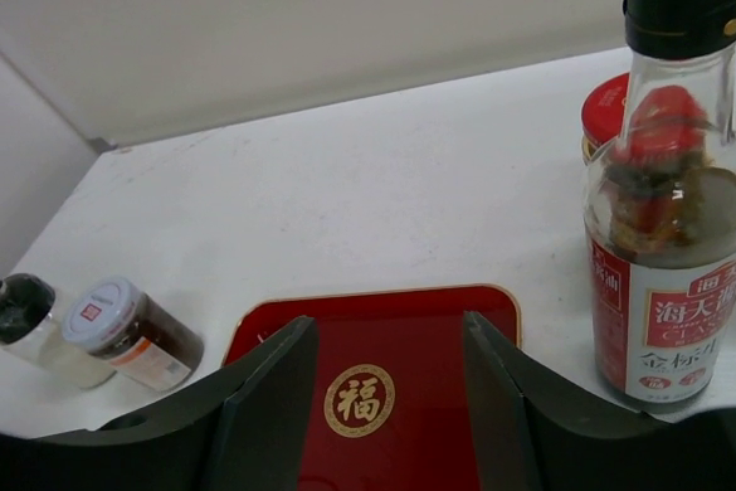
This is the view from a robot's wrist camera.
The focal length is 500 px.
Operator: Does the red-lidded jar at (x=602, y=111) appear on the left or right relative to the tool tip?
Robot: Right.
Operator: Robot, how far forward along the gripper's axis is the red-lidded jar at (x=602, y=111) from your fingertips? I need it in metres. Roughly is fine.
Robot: Approximately 0.16 m.
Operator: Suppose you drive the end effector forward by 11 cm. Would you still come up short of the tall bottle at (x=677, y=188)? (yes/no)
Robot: No.
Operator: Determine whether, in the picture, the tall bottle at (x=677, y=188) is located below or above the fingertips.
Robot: Above.
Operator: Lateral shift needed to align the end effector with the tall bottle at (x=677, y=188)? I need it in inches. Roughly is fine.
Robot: 4 in to the right.
